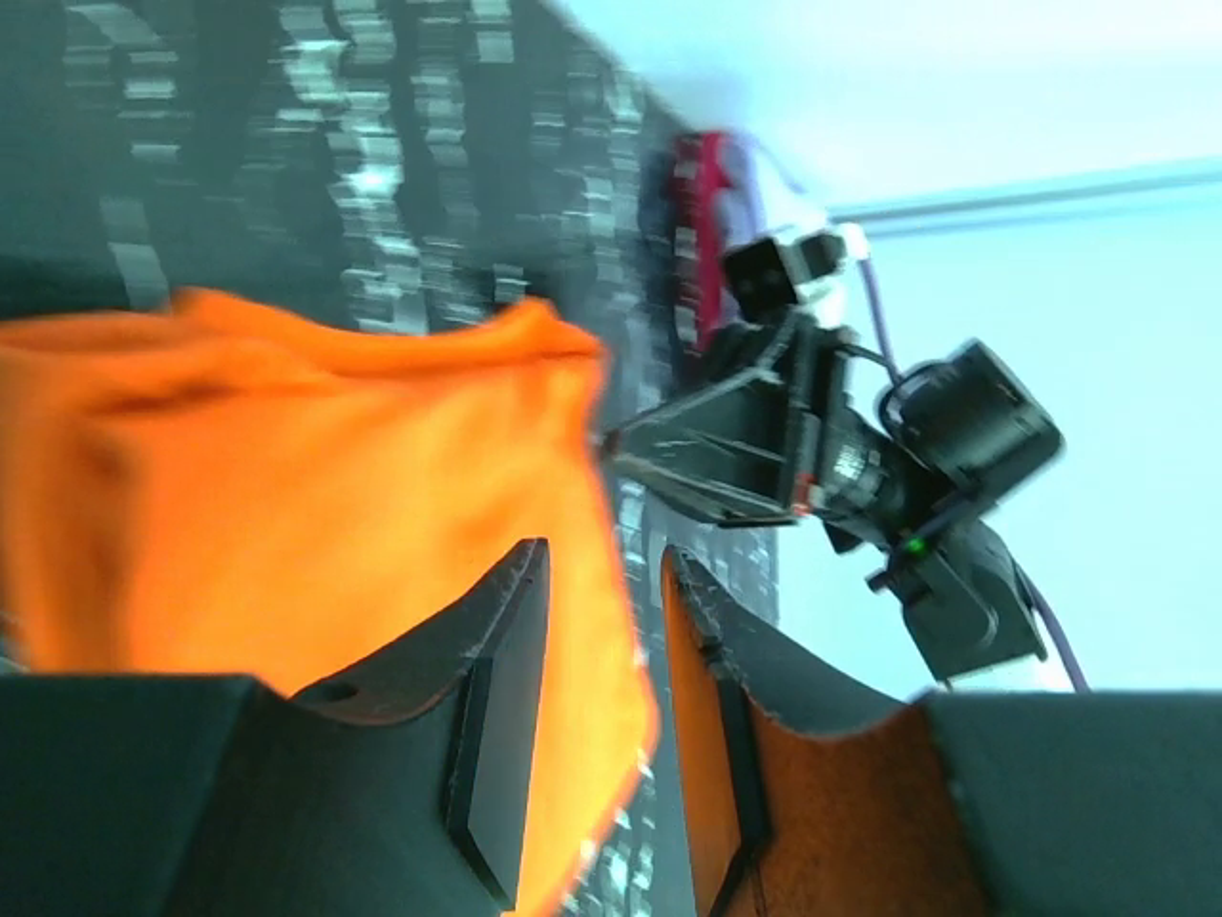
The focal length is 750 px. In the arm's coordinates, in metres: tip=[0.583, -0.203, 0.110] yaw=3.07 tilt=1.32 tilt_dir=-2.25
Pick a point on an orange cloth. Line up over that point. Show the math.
Orange cloth: at (249, 488)
Going straight down, the gripper lands at: (294, 547)
Gap right in the picture ≈ -0.013 m
Gap up in the picture ≈ 0.014 m
Picture right, in the arm's axes = (cos(yaw), sin(yaw)) = (cos(3.07), sin(3.07)) = (-0.997, 0.072)
Picture up, in the arm's axes = (-sin(yaw), cos(yaw)) = (-0.072, -0.997)
Move = gap right * picture right + gap up * picture up = -0.013 * (-0.997, 0.072) + 0.014 * (-0.072, -0.997) = (0.012, -0.015) m
New position = tip + move = (0.583, -0.203) + (0.012, -0.015) = (0.595, -0.218) m
Length of the move = sqrt(0.012^2 + (-0.015)^2) = 0.019 m
Lined up before the move (within 0.02 m)? 0.019 < 0.02, so yes
